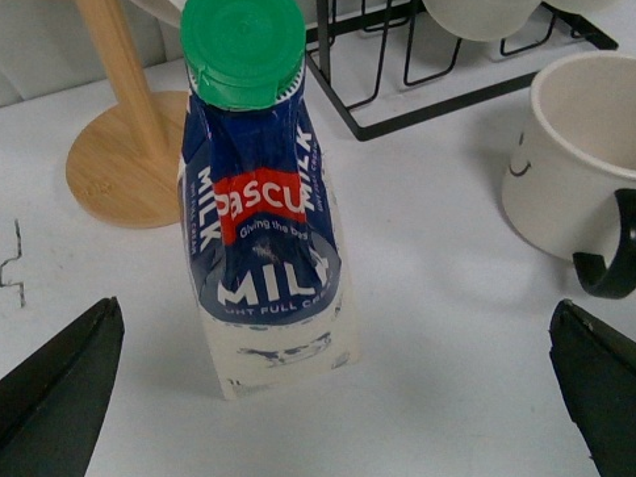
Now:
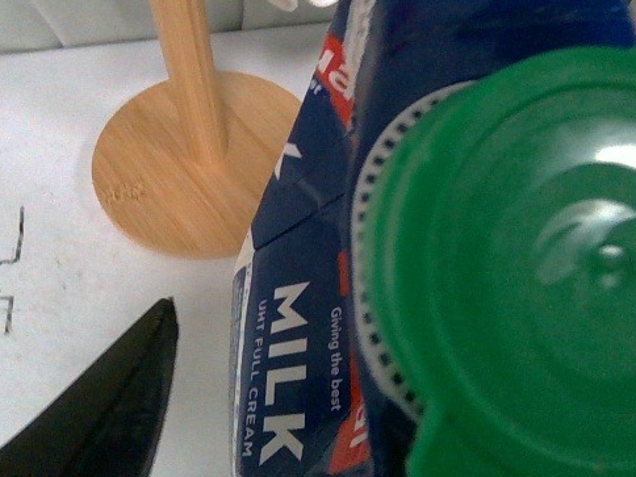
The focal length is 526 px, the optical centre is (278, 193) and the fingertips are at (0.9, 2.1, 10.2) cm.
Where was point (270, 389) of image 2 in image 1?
[201, 218]
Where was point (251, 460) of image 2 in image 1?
[196, 253]
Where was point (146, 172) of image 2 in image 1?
[110, 173]
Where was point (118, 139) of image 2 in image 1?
[83, 155]
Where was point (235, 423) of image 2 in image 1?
[187, 248]
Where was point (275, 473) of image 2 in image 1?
[208, 251]
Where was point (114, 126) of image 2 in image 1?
[78, 146]
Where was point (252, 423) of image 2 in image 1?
[195, 238]
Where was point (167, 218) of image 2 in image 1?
[131, 200]
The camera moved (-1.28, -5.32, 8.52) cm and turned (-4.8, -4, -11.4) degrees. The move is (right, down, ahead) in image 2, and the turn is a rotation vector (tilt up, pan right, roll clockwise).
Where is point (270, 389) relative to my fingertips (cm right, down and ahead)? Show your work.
In image 1: (201, 218)
Lens distortion: small
With the camera's turn undone = (201, 218) rotated by (4.8, 4, 11.4) degrees = (239, 162)
Parallax in y = 162 - 389 = -227 px
Pixels from centre = 162 - 193 = -31 px
Depth = (focal length × move down - pixels from centre × move ahead) / parallax = (526 × (-5.32) - (-31) × 8.52) / (-227) = (-2798.32 - (-264.12)) / (-227) = -2534.2 / (-227) = 11.2 cm
Right of the camera = (x - centre x) × depth / focal length = (270 - 278) × 11.2 / 526 = -0.2 cm
Down from the camera = (y - centre y) × depth / focal length = (389 - 193) × 11.2 / 526 = 4.2 cm
Offset = (right, down, depth) - fingertips = (-0.2, 4.2, 11.2) - (0.9, 2.1, 10.2) = (-1.1, 2.1, 1.0) cm
Between the fingers? no
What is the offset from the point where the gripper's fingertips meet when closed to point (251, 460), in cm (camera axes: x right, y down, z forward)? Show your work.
In image 1: (196, 253)
Lens distortion: small
With the camera's turn undone = (196, 253) rotated by (4.8, 4, 11.4) degrees = (228, 195)
Parallax in y = 195 - 460 = -265 px
Pixels from centre = 195 - 193 = 2 px
Depth = (focal length × move down - pixels from centre × move ahead) / parallax = (526 × (-5.32) - 2 × 8.52) / (-265) = (-2798.32 - 17.04) / (-265) = -2815.36 / (-265) = 10.6 cm
Right of the camera = (x - centre x) × depth / focal length = (251 - 278) × 10.6 / 526 = -0.5 cm
Down from the camera = (y - centre y) × depth / focal length = (460 - 193) × 10.6 / 526 = 5.4 cm
Offset = (right, down, depth) - fingertips = (-0.5, 5.4, 10.6) - (0.9, 2.1, 10.2) = (-1.4, 3.3, 0.4) cm
Between the fingers? no
